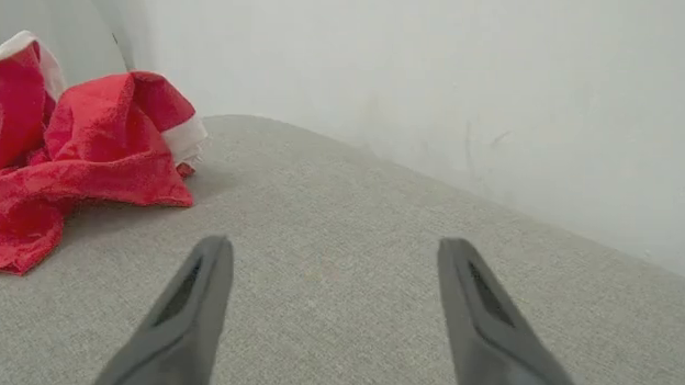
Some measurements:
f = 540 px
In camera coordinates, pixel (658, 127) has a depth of 45.9 centimetres.
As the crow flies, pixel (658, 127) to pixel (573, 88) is 8.0 centimetres.
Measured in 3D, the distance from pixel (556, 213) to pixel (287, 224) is 31.2 centimetres.
